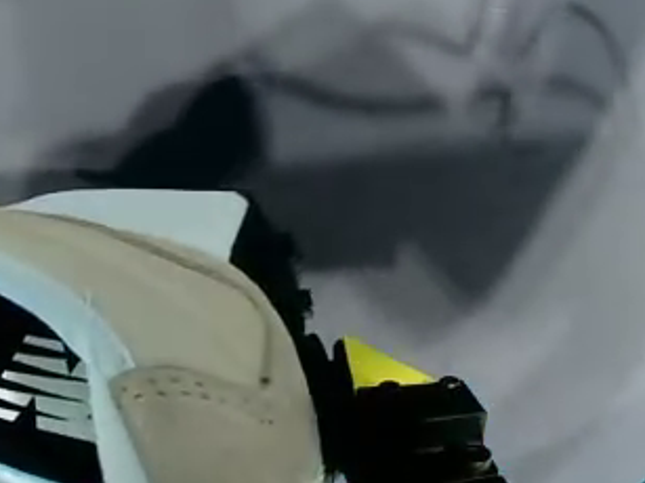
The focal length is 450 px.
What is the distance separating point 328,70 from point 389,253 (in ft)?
0.32

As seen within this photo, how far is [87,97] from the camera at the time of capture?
190 millimetres

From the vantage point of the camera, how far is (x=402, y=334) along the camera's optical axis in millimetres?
240

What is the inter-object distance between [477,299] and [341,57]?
0.504 ft

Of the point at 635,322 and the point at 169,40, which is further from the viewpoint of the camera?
the point at 635,322

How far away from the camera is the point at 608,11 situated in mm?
232

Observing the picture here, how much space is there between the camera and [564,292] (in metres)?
0.26

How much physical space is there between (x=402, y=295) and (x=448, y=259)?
3.2cm

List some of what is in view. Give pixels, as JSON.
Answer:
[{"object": "heel collar", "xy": [206, 391]}]

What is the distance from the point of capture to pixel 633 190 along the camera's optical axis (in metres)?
0.26

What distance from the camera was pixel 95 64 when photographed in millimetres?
188

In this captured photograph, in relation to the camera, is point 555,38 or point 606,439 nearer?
point 555,38

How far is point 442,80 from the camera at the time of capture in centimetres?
21.9

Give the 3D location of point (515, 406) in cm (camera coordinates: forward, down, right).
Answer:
(26.6, 11.5, 12.9)

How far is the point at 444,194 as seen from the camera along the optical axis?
230 millimetres

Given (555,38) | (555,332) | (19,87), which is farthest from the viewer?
(555,332)

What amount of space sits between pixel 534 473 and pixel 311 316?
232mm

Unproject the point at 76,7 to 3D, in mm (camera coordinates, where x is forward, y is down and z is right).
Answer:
(180, -116, -127)
